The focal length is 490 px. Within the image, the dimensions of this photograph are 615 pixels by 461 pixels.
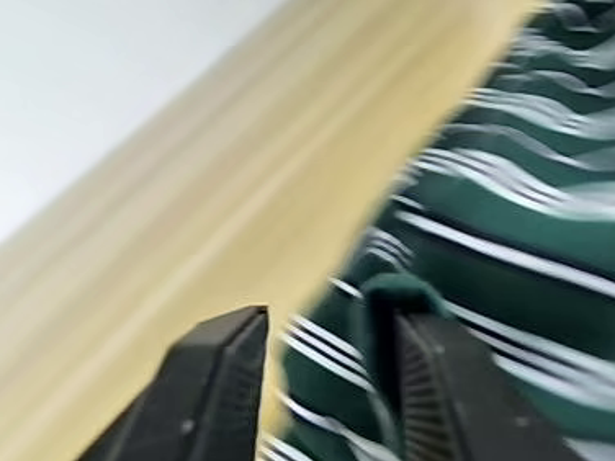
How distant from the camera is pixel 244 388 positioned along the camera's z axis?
77 mm

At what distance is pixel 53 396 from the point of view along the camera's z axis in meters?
0.286

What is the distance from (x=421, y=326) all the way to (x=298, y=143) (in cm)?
31.0

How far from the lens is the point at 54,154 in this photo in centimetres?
60.2

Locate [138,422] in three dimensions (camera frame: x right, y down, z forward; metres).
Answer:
(-0.021, 0.024, 0.062)

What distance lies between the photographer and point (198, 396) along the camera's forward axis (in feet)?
0.215

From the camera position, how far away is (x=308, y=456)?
14.6 centimetres

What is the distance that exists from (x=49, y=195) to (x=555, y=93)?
22.49 inches

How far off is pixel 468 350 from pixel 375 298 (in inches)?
0.94

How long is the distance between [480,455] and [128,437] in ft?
0.139

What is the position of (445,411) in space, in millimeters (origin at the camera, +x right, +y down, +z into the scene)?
(18, 24, 63)

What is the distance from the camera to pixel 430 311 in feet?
0.292

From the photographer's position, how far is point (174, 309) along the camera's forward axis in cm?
29.2

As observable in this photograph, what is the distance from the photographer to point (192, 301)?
0.287 metres

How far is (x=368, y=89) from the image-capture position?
382 mm

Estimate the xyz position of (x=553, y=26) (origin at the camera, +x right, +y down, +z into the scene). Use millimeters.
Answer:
(130, -107, 266)
